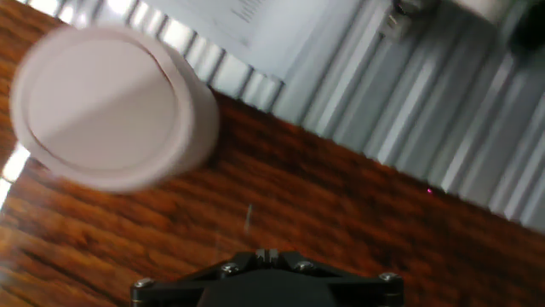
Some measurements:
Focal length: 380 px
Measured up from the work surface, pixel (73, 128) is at 159 mm.
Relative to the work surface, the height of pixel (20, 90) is 166 mm.
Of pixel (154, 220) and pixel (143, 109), pixel (154, 220) is lower.
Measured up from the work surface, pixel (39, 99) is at 165 mm.
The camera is 443 mm above the work surface.
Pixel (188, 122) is 145 mm above the work surface.
